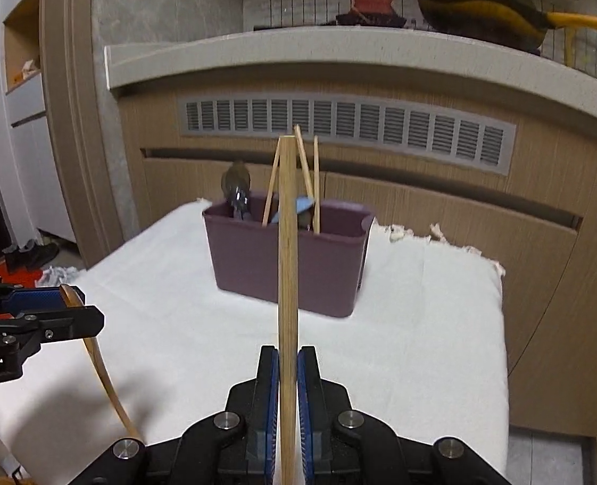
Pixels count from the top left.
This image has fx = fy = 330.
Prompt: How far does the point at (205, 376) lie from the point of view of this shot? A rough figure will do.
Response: 11in

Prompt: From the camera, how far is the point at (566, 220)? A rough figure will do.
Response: 15in

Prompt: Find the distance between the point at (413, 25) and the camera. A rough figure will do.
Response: 31in

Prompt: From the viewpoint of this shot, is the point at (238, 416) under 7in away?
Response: yes

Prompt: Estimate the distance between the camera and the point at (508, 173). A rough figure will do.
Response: 16in

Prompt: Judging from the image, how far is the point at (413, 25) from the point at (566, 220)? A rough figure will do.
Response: 29in

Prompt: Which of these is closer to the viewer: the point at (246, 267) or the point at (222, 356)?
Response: the point at (222, 356)

